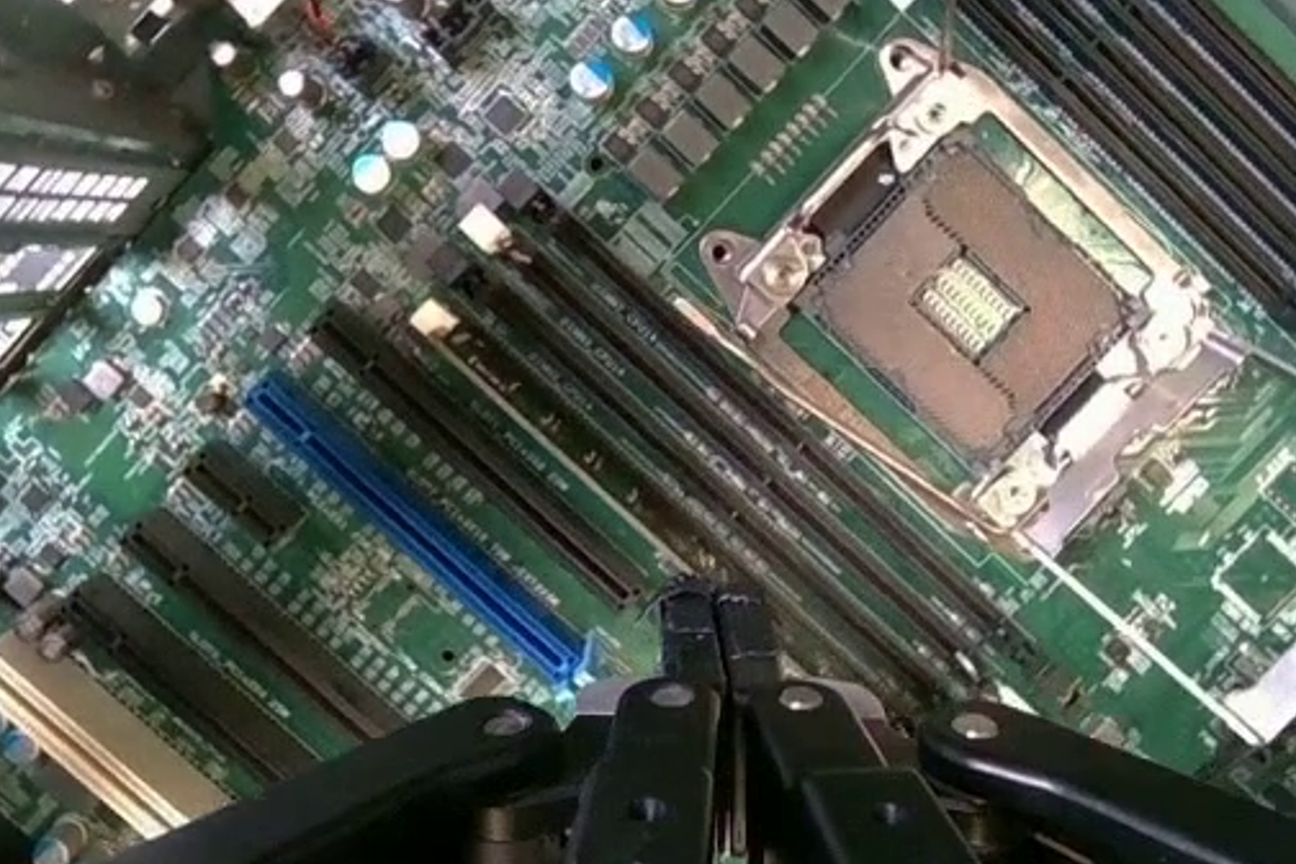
Q1. I'm about to grab the empty CPU socket. How wide is it? Tell me briefly.
A1. roughly 0.060 m

Q2. what depth is the empty CPU socket at
Tell me briefly.
A2. Around 0.218 m.

Q3. distance camera the motherboard
Tell me briefly.
A3. 0.214 m, roughly.

